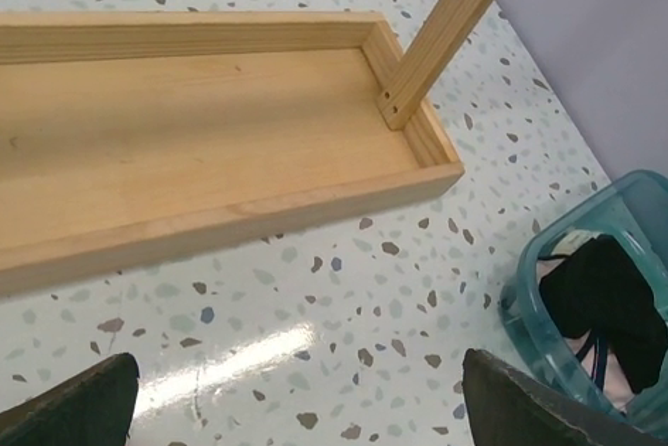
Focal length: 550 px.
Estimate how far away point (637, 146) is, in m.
0.781
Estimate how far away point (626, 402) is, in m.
0.602
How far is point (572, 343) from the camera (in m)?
0.588
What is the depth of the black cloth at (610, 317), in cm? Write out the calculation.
Physical size ≈ 17.2 cm
Endpoints: (570, 256), (654, 383)
Apparent size = √((654 − 570)² + (383 − 256)²) = 152 px
Distance from the camera = focal length × physical size / apparent size = 550 × 17.2 / 152 = 62.2 cm
